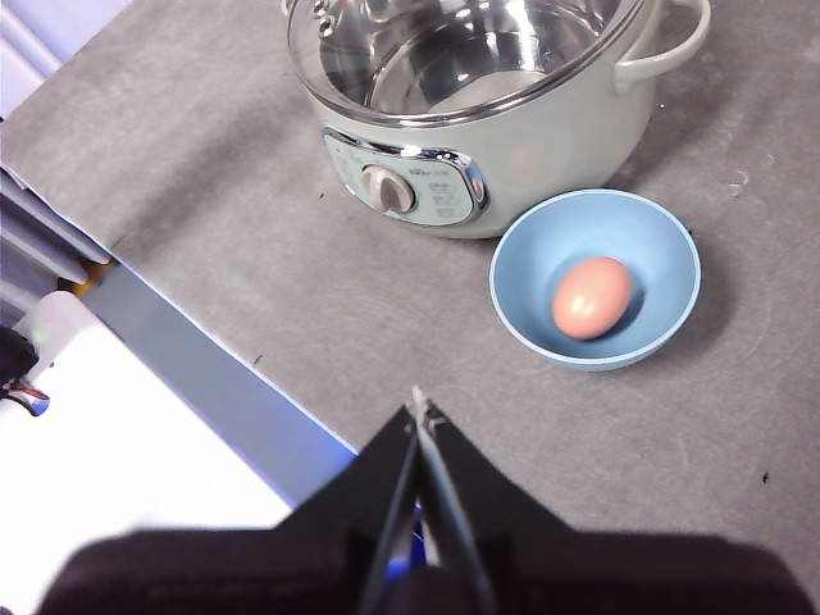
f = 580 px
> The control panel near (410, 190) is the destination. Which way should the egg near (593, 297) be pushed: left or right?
left
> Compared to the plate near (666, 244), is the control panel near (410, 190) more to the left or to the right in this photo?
left
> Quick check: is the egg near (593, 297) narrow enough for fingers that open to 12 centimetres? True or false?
true
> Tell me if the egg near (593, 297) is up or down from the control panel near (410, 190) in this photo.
down
